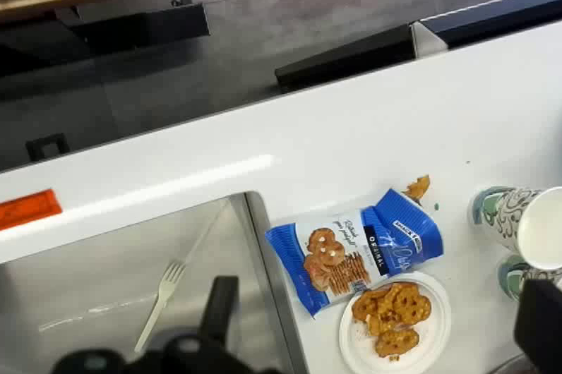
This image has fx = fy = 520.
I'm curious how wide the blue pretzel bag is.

8.7 centimeters

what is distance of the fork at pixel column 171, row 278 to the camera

76.6 centimeters

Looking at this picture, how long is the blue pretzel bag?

16.1 centimeters

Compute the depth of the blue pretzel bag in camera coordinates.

55.7 centimeters

